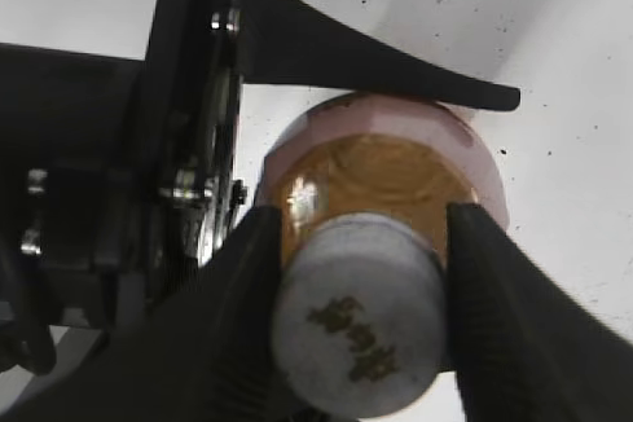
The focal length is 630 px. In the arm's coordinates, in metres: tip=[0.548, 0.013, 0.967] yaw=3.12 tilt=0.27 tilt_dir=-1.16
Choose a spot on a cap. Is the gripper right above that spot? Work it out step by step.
Cap: at (359, 316)
Spot straight below the gripper: (367, 256)
Error right in the image ≈ 0.002 m
Error up in the image ≈ 0.002 m
Image right, in the arm's axes = (cos(yaw), sin(yaw)) = (cos(3.12), sin(3.12)) = (-1.000, 0.022)
Image up, in the arm's axes = (-sin(yaw), cos(yaw)) = (-0.022, -1.000)
Move = error right × image right + error up × image up = 0.002 × (-1.000, 0.022) + 0.002 × (-0.022, -1.000) = (-0.002, -0.002) m
New position = tip + move = (0.548, 0.013) + (-0.002, -0.002) = (0.546, 0.011) m
Distance to move = √((-0.002)² + (-0.002)²) = 0.003 m
Lined up (within 0.02 m)? 0.003 < 0.02, so yes
